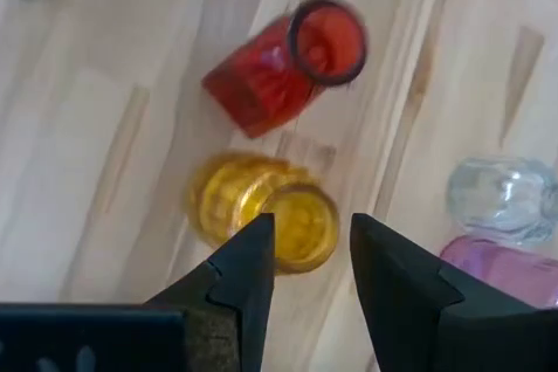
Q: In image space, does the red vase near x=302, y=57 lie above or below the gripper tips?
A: above
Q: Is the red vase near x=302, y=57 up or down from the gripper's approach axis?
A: up
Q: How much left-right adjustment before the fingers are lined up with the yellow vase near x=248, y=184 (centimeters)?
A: left by 2.5
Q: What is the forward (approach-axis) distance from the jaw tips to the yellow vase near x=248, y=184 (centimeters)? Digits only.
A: 5.5
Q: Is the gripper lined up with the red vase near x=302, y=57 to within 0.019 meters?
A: nope
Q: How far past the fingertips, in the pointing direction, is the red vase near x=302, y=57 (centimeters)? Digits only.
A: 6.1
